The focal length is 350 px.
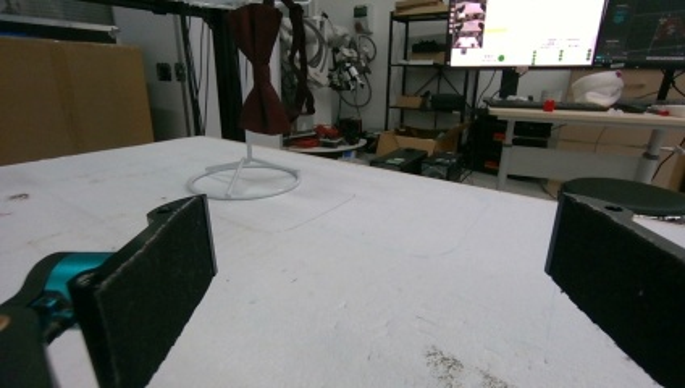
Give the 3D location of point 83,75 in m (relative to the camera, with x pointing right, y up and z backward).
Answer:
(-1.259, 0.574, -1.693)

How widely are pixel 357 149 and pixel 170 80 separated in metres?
1.711

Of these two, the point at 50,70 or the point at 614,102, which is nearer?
the point at 614,102

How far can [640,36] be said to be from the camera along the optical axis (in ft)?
4.598

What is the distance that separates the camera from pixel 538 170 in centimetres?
170.7

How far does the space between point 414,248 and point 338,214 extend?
3.66 inches

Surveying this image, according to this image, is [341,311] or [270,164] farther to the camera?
[270,164]

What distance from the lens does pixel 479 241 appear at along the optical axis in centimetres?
29.4

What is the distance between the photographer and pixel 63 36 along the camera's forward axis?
6.251 feet

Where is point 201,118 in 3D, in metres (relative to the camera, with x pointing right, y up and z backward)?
(-0.613, 0.324, -1.523)

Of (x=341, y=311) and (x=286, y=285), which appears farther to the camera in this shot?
(x=286, y=285)

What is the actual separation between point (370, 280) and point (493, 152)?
9.104 feet

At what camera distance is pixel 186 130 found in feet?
7.441

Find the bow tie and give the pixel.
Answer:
(260, 68)

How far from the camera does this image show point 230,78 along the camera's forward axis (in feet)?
4.772

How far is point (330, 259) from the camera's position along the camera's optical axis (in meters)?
0.264

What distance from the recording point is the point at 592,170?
5.206 feet

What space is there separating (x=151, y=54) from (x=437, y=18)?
218.7 cm
